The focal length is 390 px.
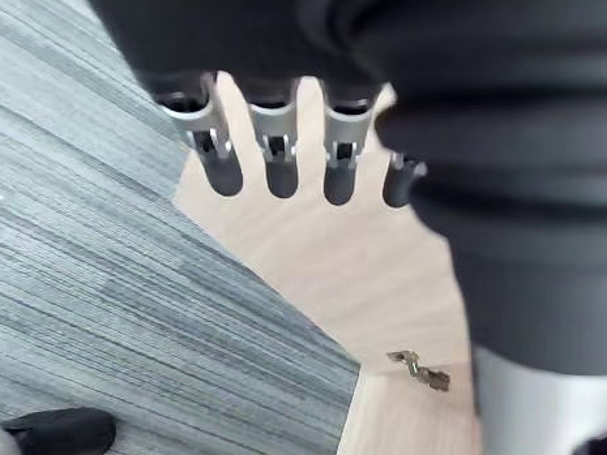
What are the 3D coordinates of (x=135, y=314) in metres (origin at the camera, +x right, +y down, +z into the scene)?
(-0.241, 0.127, 0.582)

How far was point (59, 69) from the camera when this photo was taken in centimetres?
64.8

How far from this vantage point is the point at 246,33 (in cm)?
6.5

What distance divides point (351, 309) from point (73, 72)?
0.55 m

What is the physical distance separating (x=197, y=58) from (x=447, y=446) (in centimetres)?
70.5

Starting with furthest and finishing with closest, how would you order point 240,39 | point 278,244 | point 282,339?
point 282,339, point 278,244, point 240,39

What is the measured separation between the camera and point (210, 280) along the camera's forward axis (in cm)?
64.6

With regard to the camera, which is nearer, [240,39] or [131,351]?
[240,39]

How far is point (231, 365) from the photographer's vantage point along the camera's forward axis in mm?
608

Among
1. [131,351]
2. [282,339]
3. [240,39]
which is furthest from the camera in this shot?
[282,339]

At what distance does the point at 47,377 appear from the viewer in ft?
1.68

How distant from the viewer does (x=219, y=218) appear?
0.51 m

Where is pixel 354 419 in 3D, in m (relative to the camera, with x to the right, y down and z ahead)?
(0.085, 0.320, 0.629)

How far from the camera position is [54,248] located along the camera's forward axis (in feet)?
1.89

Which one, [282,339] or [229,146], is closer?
[229,146]

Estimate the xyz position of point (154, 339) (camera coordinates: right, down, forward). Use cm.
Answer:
(-21.5, 16.3, 58.0)

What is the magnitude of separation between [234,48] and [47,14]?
76.5 centimetres

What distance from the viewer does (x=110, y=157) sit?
0.65 meters

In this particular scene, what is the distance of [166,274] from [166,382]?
16.0cm

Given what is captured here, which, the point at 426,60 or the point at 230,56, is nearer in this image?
the point at 426,60

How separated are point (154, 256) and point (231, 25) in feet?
1.99

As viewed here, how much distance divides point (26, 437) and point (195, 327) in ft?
0.76

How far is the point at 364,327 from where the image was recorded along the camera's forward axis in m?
0.53
